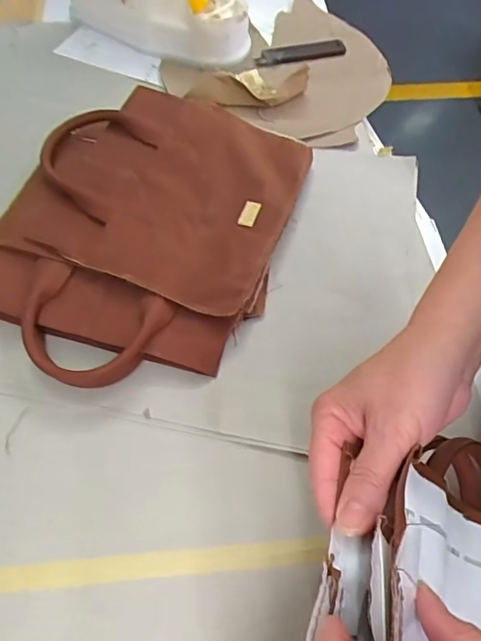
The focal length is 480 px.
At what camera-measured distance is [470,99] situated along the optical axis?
6.297ft

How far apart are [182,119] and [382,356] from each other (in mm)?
376

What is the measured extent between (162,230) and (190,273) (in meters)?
0.063

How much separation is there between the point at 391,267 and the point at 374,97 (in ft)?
0.871

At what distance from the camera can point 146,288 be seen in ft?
1.409

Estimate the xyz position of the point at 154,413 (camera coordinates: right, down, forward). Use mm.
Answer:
(-74, 81, 407)

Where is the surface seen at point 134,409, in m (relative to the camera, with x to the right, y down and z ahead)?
(-0.092, 0.077, 0.409)

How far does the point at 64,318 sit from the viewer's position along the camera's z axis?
427 millimetres

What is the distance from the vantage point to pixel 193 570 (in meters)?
0.349

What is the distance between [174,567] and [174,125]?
43.0cm

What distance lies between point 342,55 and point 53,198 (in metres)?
0.442

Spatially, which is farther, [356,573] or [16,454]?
[16,454]

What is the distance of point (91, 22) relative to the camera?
675 millimetres

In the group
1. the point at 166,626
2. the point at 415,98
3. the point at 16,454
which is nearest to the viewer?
the point at 166,626

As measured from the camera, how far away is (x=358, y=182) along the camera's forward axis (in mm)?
550

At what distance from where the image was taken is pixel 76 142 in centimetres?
52.1

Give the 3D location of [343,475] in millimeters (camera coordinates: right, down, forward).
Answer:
(55, 84, 252)

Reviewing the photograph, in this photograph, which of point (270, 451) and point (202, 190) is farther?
point (202, 190)

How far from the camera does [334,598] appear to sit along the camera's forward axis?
22.1cm

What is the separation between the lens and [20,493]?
14.65 inches

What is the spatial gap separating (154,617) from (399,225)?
436mm

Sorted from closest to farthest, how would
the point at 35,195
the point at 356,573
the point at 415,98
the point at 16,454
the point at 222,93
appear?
the point at 356,573, the point at 16,454, the point at 35,195, the point at 222,93, the point at 415,98

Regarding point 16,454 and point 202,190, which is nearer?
point 16,454
